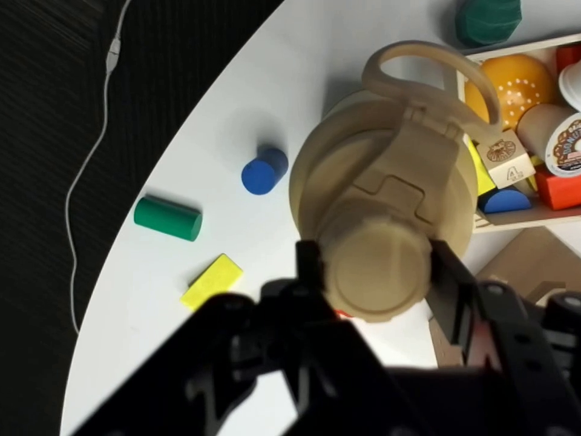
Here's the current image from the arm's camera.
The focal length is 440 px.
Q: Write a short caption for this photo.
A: Gripper over a beige bottle and colorful blocks
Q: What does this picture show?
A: A black gripper is over a beige lidded container on a white table, with colorful blocks scattered nearby and a box of assorted items to the right.
Q: Distance of the green cylinder @ (167,218) from the lens? Roughly is fine.
A: 43cm from the camera.
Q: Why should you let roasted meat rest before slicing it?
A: Resting helps the meat hold on to its juices when it is cut.
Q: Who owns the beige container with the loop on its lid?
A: Can't tell from the photo.
Q: The blue cylinder @ (262,171) or the yellow block @ (211,281), which one's closer?
A: The closer one is the blue cylinder.
Q: Which is closer to where the photo was taken from, point (573,269) or point (313,113)?
A: Point (573,269) is closer to the camera.
